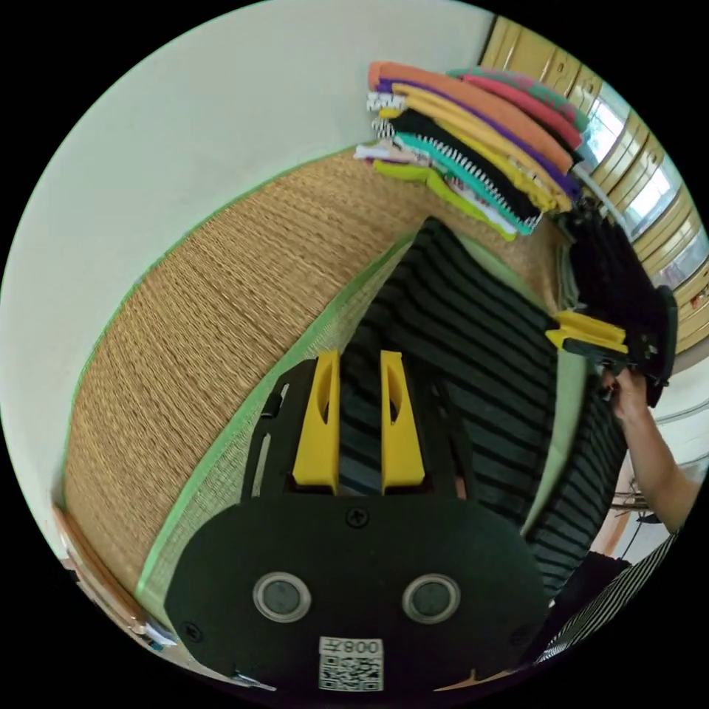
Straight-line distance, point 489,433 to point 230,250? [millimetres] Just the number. 271
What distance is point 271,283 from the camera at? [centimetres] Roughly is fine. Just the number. 15
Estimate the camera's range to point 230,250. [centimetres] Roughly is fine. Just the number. 15
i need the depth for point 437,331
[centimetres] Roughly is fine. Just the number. 15
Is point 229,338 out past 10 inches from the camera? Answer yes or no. no
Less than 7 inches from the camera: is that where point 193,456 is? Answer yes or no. yes
